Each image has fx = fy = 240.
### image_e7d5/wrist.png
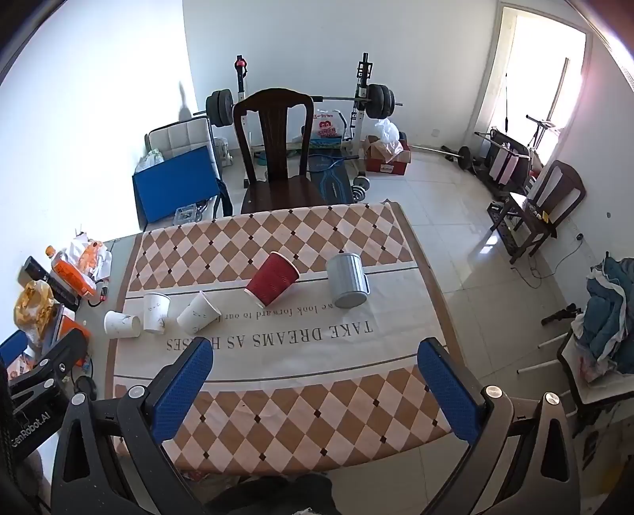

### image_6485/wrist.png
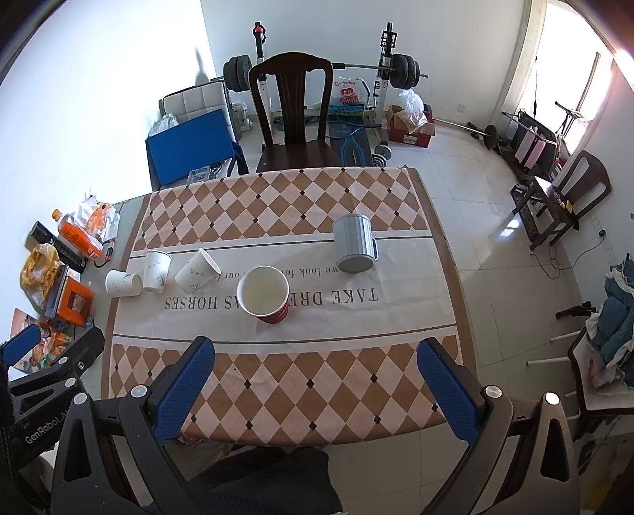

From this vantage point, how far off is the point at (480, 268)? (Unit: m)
1.34

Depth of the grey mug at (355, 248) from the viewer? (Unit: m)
0.47

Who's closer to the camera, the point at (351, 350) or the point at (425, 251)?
point at (351, 350)

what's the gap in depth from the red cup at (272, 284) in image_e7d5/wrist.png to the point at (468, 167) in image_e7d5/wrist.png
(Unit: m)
1.78

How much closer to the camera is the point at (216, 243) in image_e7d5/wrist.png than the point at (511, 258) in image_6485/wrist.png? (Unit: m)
0.70

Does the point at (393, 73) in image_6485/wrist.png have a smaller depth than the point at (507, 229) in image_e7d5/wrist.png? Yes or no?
Yes

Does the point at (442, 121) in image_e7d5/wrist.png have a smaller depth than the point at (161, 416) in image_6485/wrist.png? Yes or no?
No

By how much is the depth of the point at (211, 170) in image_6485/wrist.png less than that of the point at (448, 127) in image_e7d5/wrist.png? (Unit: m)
1.10

